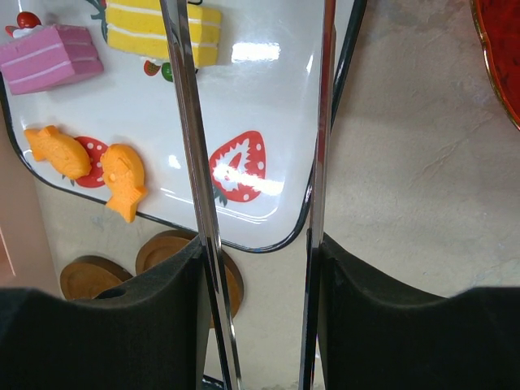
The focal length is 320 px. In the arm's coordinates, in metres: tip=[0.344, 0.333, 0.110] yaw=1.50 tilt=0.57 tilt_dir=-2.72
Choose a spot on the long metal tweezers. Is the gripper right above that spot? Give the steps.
Long metal tweezers: pixel (217, 284)
Spot straight below the gripper: (298, 177)
Gap right in the image ~ -0.007 m
Gap up in the image ~ -0.003 m
Image right, in the arm's axes = (cos(yaw), sin(yaw)) = (cos(1.50), sin(1.50)) = (0.071, 0.997)
Image up, in the arm's axes = (-sin(yaw), cos(yaw)) = (-0.997, 0.071)
Move = gap right * image right + gap up * image up = -0.007 * (0.071, 0.997) + (-0.003) * (-0.997, 0.071) = (0.002, -0.007) m
Target = tip + move = (0.344, 0.333) + (0.002, -0.007) = (0.346, 0.326) m
Length of the move = sqrt(0.002**2 + (-0.007)**2) = 0.007 m
Lined up (within 0.02 m)? 0.007 < 0.02, so yes
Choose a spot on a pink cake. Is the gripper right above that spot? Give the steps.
Pink cake: pixel (57, 56)
Spot straight below the gripper: (298, 177)
Gap right in the image ~ -0.162 m
Gap up in the image ~ 0.081 m
Image right, in the arm's axes = (cos(yaw), sin(yaw)) = (cos(1.50), sin(1.50)) = (0.071, 0.997)
Image up, in the arm's axes = (-sin(yaw), cos(yaw)) = (-0.997, 0.071)
Move = gap right * image right + gap up * image up = -0.162 * (0.071, 0.997) + 0.081 * (-0.997, 0.071) = (-0.092, -0.156) m
Target = tip + move = (0.344, 0.333) + (-0.092, -0.156) = (0.252, 0.177) m
Length of the move = sqrt((-0.092)**2 + (-0.156)**2) = 0.181 m
Lined up (within 0.02 m)? 0.181 >= 0.02, so no
